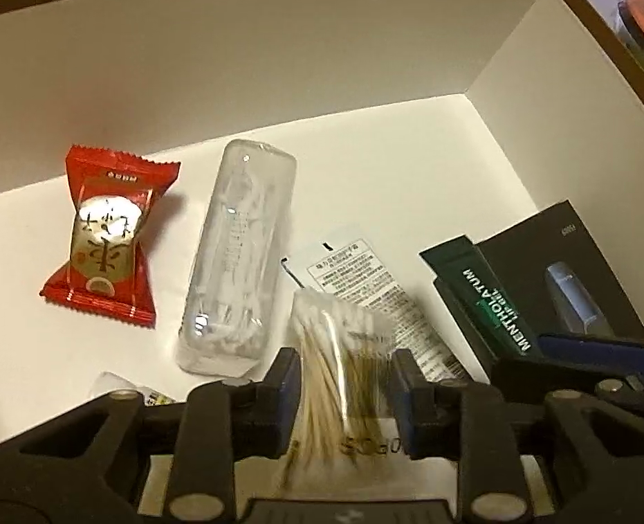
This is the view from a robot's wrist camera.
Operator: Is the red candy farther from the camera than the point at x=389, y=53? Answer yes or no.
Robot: no
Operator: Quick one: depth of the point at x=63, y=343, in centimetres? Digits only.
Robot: 20.0
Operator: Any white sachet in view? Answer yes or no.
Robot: yes
